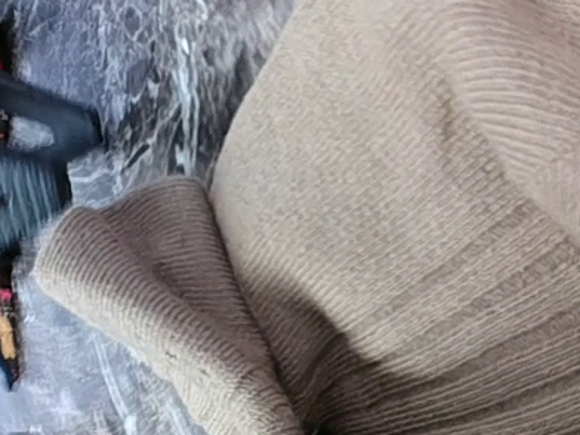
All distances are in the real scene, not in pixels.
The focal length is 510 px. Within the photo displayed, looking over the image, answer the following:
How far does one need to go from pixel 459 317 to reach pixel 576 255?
0.058 ft

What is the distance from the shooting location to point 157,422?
16.3cm

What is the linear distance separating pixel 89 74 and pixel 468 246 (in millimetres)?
147

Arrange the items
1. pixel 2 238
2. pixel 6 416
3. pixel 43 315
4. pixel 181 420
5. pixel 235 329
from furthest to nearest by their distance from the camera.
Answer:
pixel 6 416, pixel 43 315, pixel 181 420, pixel 2 238, pixel 235 329

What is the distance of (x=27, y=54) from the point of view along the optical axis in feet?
0.720

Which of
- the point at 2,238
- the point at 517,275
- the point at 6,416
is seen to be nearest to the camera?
the point at 517,275

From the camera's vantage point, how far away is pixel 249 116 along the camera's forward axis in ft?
0.304

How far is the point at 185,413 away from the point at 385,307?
0.099m

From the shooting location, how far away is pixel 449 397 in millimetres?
68

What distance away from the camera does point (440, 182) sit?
2.53 inches

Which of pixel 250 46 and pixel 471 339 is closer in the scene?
pixel 471 339

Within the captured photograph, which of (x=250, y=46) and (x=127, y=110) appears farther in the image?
(x=127, y=110)

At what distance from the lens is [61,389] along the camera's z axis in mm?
255

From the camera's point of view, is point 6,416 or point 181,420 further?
point 6,416

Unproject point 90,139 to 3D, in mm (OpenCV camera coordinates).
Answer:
(-65, -25, 157)

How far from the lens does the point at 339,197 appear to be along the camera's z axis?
3.04 inches

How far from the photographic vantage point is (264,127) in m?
0.089

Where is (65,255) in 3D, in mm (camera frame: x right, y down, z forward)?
(-40, 7, 85)

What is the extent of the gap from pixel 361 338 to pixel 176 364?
0.102 ft

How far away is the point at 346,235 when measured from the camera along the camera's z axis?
0.077m

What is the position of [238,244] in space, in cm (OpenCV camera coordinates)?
(-1.0, 0.5, 9.4)

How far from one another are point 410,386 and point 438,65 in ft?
0.151

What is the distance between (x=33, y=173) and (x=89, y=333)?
0.103m
